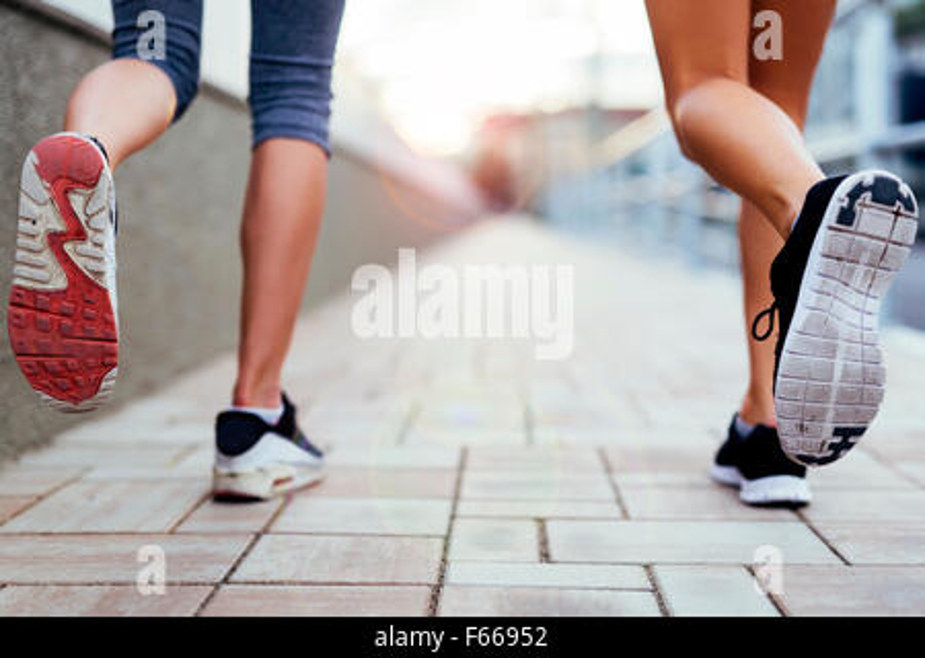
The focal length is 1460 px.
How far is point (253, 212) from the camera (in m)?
1.589
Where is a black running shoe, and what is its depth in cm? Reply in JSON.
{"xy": [835, 311], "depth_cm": 128.5}
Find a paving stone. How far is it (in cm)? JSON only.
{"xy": [681, 541], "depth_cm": 145.9}
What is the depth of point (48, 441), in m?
1.874
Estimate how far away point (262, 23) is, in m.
1.589
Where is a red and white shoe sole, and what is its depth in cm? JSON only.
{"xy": [66, 276], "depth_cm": 128.6}
